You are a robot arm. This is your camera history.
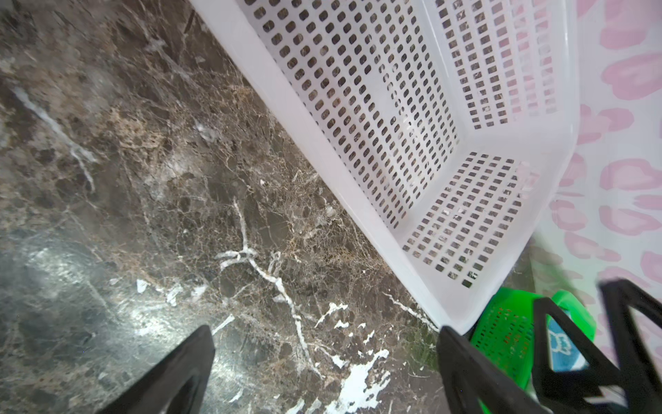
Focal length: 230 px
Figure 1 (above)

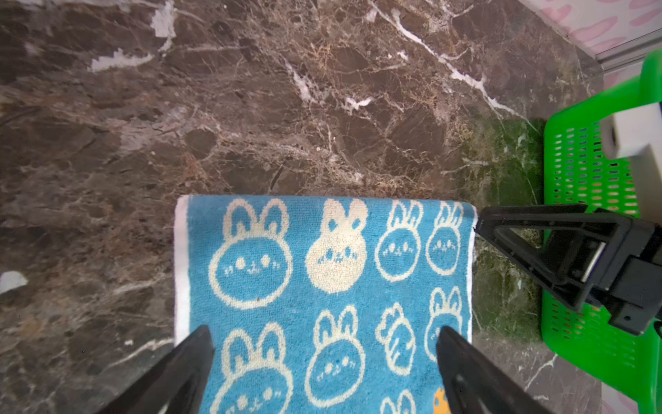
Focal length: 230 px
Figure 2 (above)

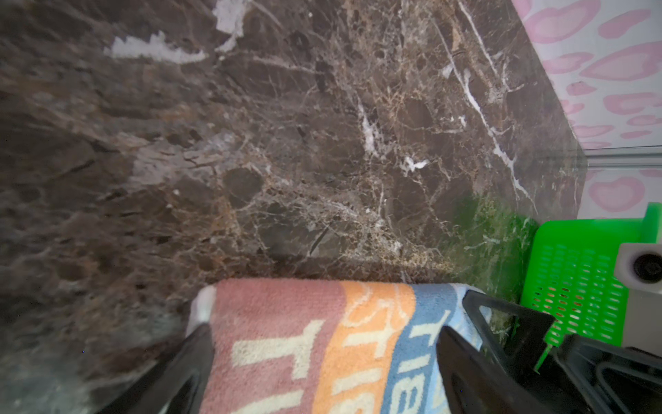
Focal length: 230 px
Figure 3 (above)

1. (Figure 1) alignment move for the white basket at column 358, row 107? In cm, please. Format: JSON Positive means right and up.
{"right_cm": 3.9, "up_cm": 6.7}
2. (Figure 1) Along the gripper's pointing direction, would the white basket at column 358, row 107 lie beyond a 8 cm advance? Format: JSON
{"answer": true}
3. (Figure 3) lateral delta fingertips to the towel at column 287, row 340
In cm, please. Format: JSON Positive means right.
{"right_cm": -1.6}
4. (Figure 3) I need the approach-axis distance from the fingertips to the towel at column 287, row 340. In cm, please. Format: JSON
{"answer_cm": 1.2}
